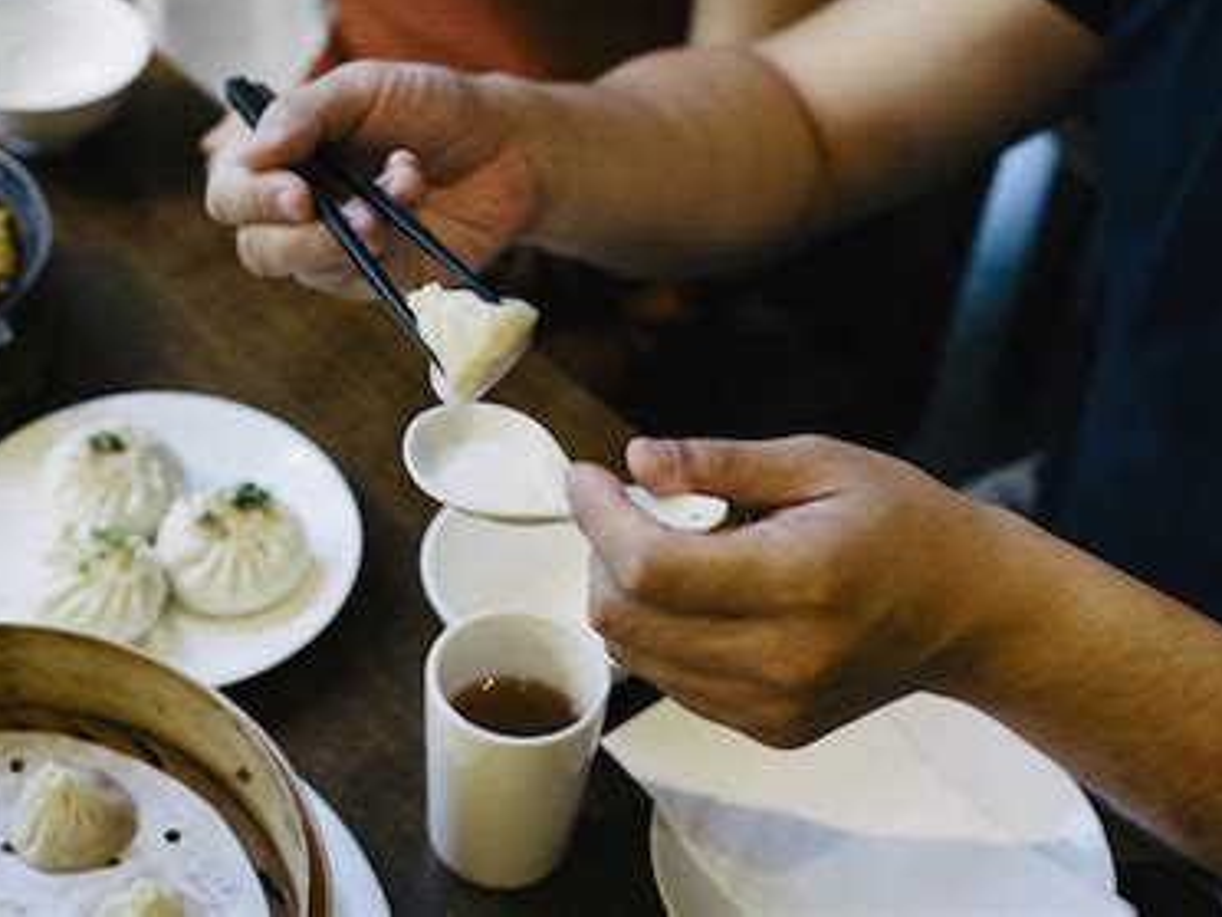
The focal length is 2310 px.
As far as I can tell, pixel x=852, y=165 is 45.5 in from the camera.
As far as I can tell, the white ceramic plate @ x=211, y=458 is 40.1 in from the camera.
As far as I can tell, the white plate with dumpling @ x=156, y=530 is 38.6 in from the camera.
As far as I can tell, the black chopsticks @ x=339, y=225 are 35.4 in from the camera.
